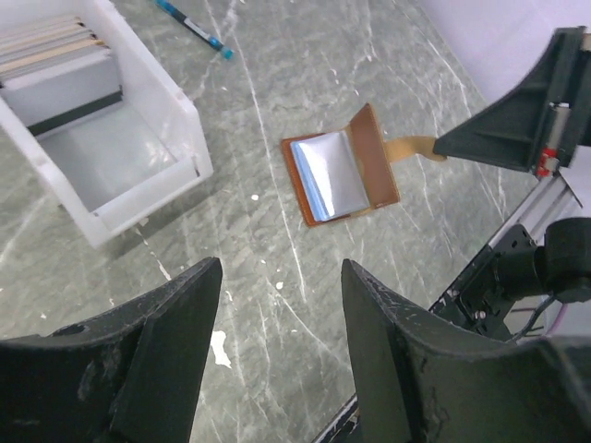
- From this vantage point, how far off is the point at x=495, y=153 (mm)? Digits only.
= 294
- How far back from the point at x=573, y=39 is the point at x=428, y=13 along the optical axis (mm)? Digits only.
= 392
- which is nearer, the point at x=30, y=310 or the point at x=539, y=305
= point at x=30, y=310
